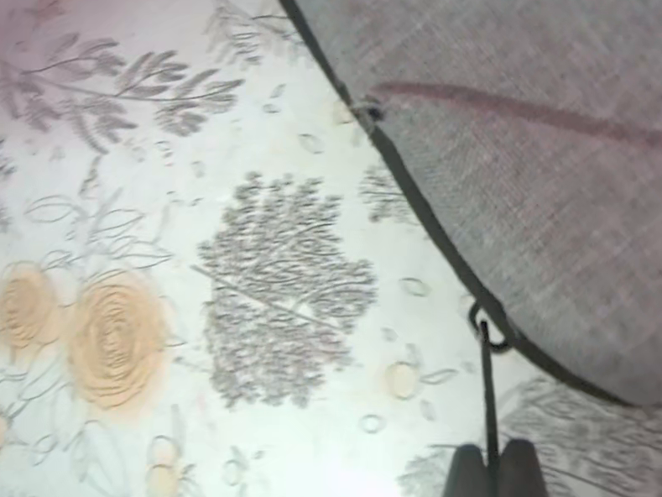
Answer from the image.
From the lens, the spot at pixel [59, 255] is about 22.4 cm away.
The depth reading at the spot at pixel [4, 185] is 24.0 cm.
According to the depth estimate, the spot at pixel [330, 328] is 17.0 cm from the camera.
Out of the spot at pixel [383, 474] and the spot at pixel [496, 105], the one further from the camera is the spot at pixel [383, 474].
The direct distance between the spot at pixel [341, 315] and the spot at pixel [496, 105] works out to 8.9 cm.
